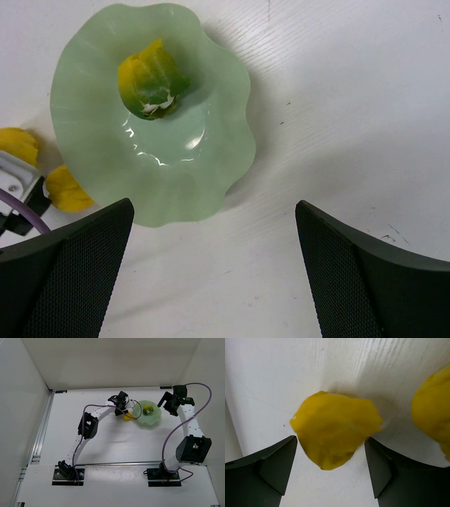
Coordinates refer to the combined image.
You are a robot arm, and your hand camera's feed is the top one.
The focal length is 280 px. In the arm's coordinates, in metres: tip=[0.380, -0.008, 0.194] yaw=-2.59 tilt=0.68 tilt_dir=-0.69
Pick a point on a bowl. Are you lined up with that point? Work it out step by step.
Bowl: pixel (209, 212)
Spot straight below the gripper: (251, 160)
Offset right in the picture ~ -0.043 m
Offset up in the picture ~ -0.060 m
Picture right, in the arm's axes = (cos(yaw), sin(yaw)) = (cos(-2.59), sin(-2.59)) = (-0.852, -0.524)
Picture up, in the arm's axes = (-sin(yaw), cos(yaw)) = (0.524, -0.852)
Move = offset right * picture right + offset up * picture up = -0.043 * (-0.852, -0.524) + (-0.060) * (0.524, -0.852) = (0.005, 0.074) m
New position = tip + move = (0.380, -0.008) + (0.005, 0.074) = (0.385, 0.066) m
Length of the move = sqrt(0.005**2 + 0.074**2) = 0.074 m
Lined up (within 0.02 m)? 0.074 >= 0.02, so no
